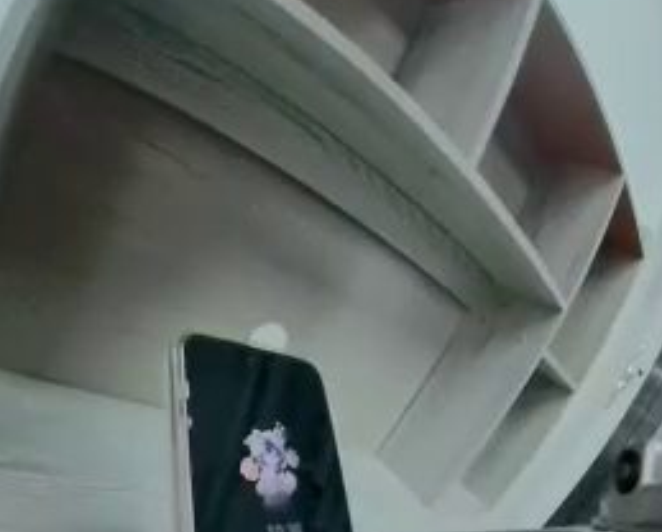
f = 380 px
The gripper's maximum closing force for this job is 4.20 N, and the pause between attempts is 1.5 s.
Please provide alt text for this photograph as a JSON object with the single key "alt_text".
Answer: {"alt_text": "A smartphone with a dark screen in front of a pale unit with several open compartments"}
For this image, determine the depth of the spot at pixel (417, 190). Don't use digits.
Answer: Forty-one centimetres
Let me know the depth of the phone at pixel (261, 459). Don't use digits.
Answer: Twelve centimetres
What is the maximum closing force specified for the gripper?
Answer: The maximum closing force is 4.20 N.
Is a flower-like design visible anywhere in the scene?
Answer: Yes, it is.
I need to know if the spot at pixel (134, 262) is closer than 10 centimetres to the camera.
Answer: No
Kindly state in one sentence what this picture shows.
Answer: The picture shows a smartphone standing near a pale, curved unit divided into open compartments.
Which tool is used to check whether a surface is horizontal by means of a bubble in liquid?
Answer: A spirit level.
